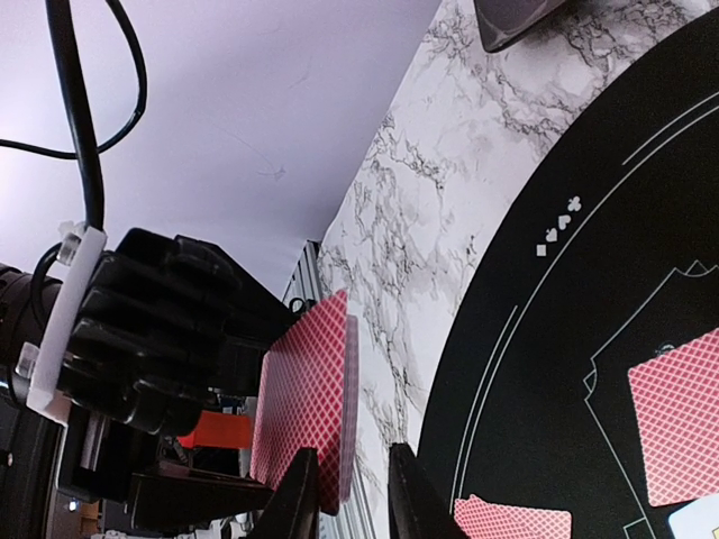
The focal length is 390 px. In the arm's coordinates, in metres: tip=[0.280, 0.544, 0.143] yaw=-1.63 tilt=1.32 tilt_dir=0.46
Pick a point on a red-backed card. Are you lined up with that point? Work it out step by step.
Red-backed card: at (675, 386)
Spot straight below the gripper: (594, 439)
Gap right in the image ≈ 0.045 m
Gap up in the image ≈ 0.012 m
Image right, in the arm's axes = (cos(yaw), sin(yaw)) = (cos(-1.63), sin(-1.63)) = (-0.059, -0.998)
Image up, in the arm's axes = (-sin(yaw), cos(yaw)) = (0.998, -0.059)
Move = gap right × image right + gap up × image up = 0.045 × (-0.059, -0.998) + 0.012 × (0.998, -0.059) = (0.009, -0.046) m
Goal = tip + move = (0.280, 0.544) + (0.009, -0.046) = (0.289, 0.498) m
Length of the move = √(0.009² + (-0.046)²) = 0.047 m
Lined up (within 0.02 m)? 0.047 ≥ 0.02, so no
